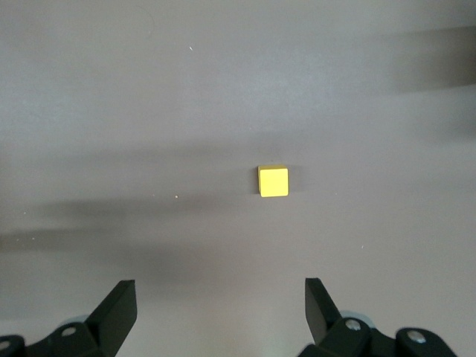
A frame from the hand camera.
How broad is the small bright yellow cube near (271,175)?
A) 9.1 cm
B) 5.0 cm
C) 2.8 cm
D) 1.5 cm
B)
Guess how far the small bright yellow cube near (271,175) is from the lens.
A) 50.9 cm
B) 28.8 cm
A)
